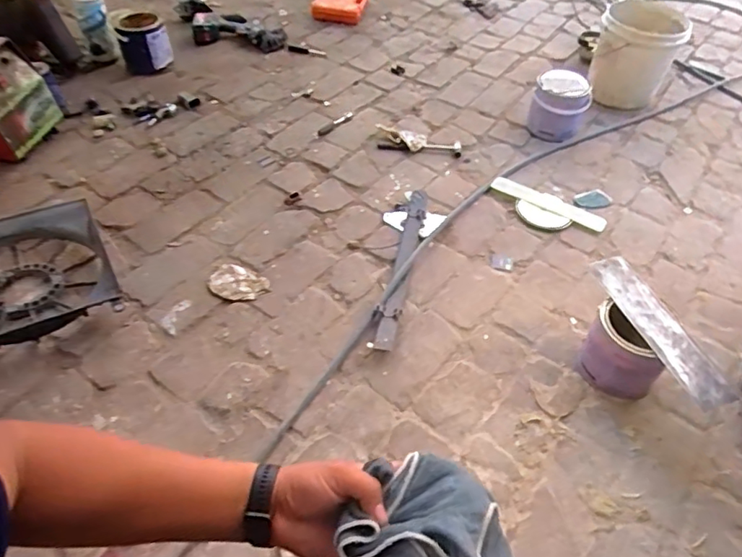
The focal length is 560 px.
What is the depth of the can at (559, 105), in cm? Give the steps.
Edges: (559, 68), (559, 142)
Real size ≈ 22.1 cm
Size in pixels = 142 - 68 = 74 px
Depth = focal length · real size / size in pixels = 560 · 22.1 / 74 = 167.2 cm
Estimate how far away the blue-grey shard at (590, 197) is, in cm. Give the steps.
Edges: (573, 202), (610, 197)
Real size ≈ 10.3 cm
Size in pixels = √((610 - 573)² + (202 - 197)²) = 37 px
Depth = focal length · real size / size in pixels = 560 · 10.3 / 37 = 155.9 cm
